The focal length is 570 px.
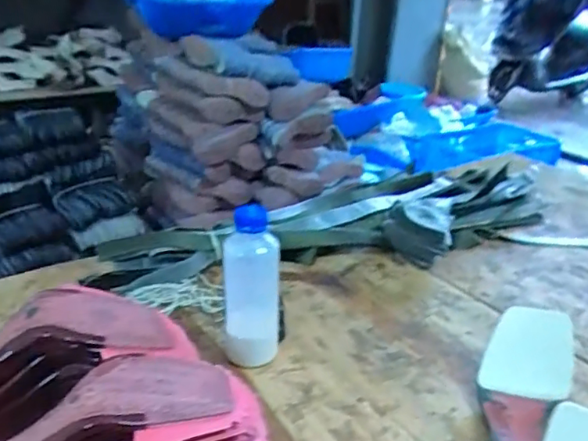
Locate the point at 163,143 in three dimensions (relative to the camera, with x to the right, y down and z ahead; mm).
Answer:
(-484, -284, 2090)

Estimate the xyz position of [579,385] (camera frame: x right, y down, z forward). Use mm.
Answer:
(310, 179, 615)

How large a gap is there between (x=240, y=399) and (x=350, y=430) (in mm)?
133

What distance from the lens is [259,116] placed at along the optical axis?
2.02m

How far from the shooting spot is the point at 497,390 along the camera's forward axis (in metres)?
0.58

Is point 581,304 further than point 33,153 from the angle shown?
No

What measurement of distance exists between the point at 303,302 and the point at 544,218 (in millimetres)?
550

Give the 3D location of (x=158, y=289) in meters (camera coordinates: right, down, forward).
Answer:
(-0.174, 0.089, 0.725)

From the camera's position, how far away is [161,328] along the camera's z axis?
21.24 inches

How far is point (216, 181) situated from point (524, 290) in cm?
132.3

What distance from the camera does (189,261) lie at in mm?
762

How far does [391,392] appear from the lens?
0.59m

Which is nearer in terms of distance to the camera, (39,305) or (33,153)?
(39,305)

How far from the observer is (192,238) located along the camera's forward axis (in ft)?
2.57

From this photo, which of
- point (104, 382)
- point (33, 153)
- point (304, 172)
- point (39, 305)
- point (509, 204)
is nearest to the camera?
point (104, 382)

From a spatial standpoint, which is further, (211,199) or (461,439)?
(211,199)

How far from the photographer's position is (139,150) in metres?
2.41

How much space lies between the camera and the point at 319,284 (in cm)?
78.1

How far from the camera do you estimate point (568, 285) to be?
0.82 m

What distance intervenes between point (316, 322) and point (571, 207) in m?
0.66

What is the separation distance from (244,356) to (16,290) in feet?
1.05

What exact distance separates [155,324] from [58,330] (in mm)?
96

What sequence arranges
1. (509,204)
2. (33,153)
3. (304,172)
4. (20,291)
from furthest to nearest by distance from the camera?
(304,172) → (33,153) → (509,204) → (20,291)
